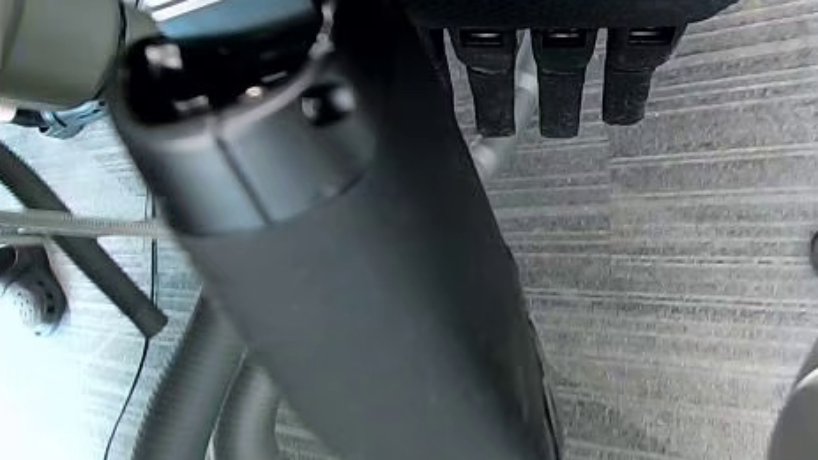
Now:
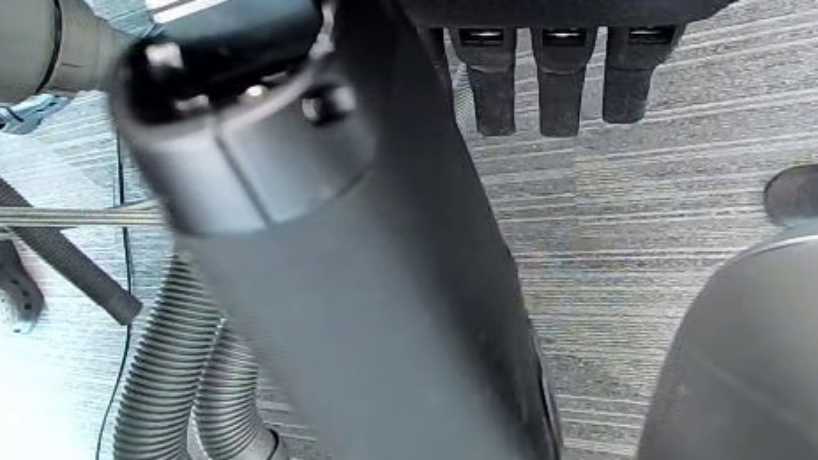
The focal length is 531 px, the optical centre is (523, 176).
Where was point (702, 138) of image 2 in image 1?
[745, 183]
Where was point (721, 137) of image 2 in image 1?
[766, 182]
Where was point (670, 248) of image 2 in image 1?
[707, 295]
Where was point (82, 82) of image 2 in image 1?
hidden
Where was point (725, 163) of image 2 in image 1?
[769, 210]
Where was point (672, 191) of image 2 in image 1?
[711, 236]
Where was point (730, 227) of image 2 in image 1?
[772, 277]
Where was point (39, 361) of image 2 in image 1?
[57, 365]
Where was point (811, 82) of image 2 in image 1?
out of view
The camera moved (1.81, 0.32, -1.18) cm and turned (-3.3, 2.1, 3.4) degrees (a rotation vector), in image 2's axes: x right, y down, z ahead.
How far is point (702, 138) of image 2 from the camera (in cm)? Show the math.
Match in image 1: (745, 183)
Lens distortion: small
Corrected for the turn = (745, 183) rotated by (3.3, -2.1, -3.4) degrees = (722, 140)
Parallax in x = 722 - 702 = 20 px
Pixels from centre = 722 - 523 = 199 px
Depth = (focal length * move right - pixels from centre * move ahead) / parallax = (531 * 1.81 - 199 * (-1.18)) / 20 = (961.11 - (-234.82)) / 20 = 1195.93 / 20 = 59.8 cm
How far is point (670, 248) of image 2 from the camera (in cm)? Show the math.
Match in image 1: (707, 295)
Lens distortion: small
Corrected for the turn = (707, 295) rotated by (3.3, -2.1, -3.4) degrees = (689, 252)
Parallax in x = 689 - 670 = 19 px
Pixels from centre = 689 - 523 = 166 px
Depth = (focal length * move right - pixels from centre * move ahead) / parallax = (531 * 1.81 - 166 * (-1.18)) / 19 = (961.11 - (-195.88)) / 19 = 1156.99 / 19 = 60.9 cm
